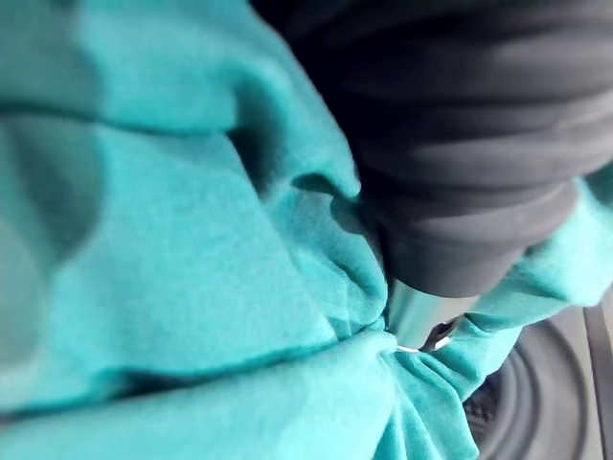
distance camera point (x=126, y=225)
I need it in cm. Approximately 8.3 centimeters
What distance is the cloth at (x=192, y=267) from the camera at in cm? Approximately 8.7 centimeters
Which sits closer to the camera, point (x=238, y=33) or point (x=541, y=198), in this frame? Point (x=238, y=33)
